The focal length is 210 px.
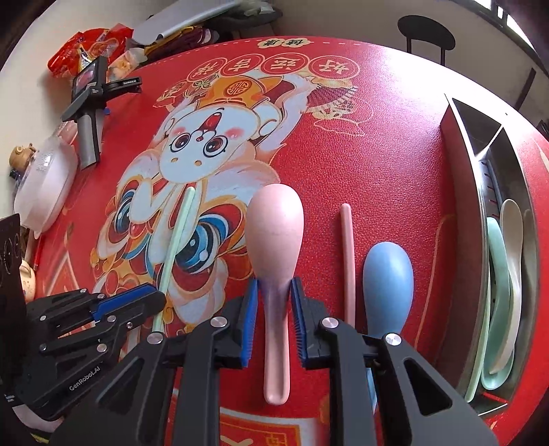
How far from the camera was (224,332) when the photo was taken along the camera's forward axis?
0.076m

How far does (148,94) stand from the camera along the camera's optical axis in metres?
0.301

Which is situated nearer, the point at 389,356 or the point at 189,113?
the point at 389,356

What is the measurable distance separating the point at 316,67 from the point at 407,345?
0.314 meters

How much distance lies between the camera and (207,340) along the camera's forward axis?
0.068 m

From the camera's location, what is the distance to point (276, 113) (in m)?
0.199

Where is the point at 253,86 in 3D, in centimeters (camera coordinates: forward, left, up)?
(22.7, 2.5, 18.3)

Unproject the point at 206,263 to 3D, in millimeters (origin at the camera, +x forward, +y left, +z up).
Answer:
(156, 51, -28)

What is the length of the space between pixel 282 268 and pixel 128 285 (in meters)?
0.156

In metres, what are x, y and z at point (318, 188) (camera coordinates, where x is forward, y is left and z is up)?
(0.160, -0.036, 0.031)

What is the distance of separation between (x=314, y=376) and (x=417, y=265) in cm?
10.6

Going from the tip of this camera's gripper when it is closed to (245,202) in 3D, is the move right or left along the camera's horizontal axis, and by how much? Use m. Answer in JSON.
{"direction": "left", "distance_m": 0.023}

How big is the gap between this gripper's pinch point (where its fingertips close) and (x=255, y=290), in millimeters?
21

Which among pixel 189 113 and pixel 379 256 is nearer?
pixel 379 256

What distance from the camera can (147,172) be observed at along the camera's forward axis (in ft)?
0.688

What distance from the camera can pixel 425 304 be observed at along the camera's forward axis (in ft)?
0.372

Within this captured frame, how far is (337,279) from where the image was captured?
0.134 metres

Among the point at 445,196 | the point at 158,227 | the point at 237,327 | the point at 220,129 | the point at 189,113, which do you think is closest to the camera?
the point at 237,327

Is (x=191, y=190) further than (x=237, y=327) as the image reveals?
Yes

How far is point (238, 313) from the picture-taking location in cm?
8.9

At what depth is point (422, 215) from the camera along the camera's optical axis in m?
0.135

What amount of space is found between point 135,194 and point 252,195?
144 millimetres

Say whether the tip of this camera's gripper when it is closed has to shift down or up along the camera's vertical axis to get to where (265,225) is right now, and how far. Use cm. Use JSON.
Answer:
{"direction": "up", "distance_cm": 3.8}

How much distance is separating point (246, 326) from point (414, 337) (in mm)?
118

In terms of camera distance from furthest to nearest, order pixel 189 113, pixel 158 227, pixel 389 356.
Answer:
pixel 189 113
pixel 158 227
pixel 389 356

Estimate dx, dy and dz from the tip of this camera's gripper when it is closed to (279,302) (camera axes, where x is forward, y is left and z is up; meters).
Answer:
(-0.010, -0.003, -0.007)
